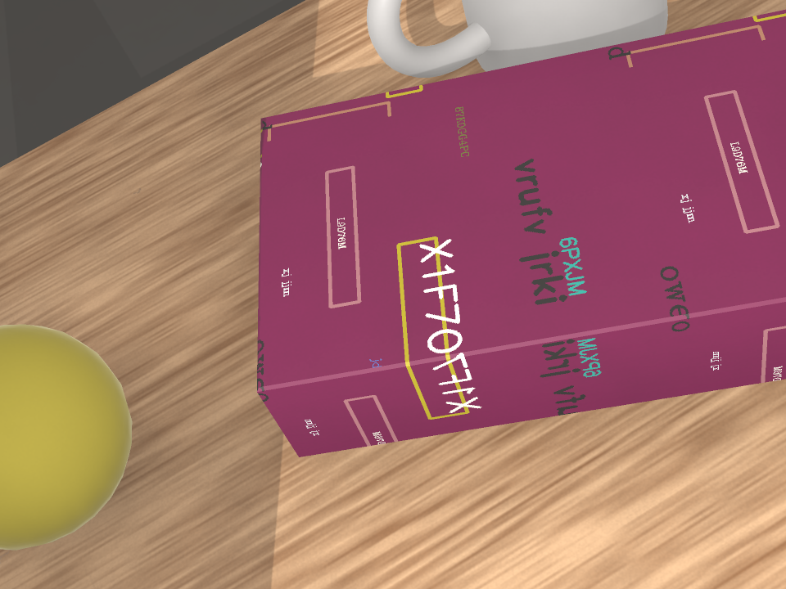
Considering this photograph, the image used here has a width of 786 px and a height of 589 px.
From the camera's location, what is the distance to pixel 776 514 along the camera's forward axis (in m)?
0.288

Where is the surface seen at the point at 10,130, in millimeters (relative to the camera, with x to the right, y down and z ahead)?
(-565, -242, 1725)

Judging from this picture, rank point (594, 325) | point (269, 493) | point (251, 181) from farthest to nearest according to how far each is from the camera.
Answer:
point (251, 181) → point (269, 493) → point (594, 325)

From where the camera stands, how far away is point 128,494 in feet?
1.097

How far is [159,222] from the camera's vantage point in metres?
0.392

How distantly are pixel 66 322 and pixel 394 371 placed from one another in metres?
0.135

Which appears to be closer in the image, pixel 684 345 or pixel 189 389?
pixel 684 345

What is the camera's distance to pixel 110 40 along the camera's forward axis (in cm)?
179.1

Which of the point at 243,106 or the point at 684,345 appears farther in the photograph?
the point at 243,106

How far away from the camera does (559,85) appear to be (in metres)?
0.333

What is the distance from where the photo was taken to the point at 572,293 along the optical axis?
29.2 cm

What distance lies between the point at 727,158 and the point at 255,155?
6.49 inches

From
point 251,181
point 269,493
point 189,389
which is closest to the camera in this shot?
point 269,493

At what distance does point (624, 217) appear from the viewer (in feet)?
0.990

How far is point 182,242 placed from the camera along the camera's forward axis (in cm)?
38.5

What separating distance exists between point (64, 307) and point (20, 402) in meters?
0.090

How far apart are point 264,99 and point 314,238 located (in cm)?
11.1

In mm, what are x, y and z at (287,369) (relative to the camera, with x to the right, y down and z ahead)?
(-27, 19, 299)

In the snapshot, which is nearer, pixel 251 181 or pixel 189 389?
pixel 189 389

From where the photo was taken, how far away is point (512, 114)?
33.1cm

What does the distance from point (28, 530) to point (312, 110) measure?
0.144 m

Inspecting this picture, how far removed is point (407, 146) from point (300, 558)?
0.389ft

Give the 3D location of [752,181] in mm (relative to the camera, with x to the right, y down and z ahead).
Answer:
(92, -29, 299)
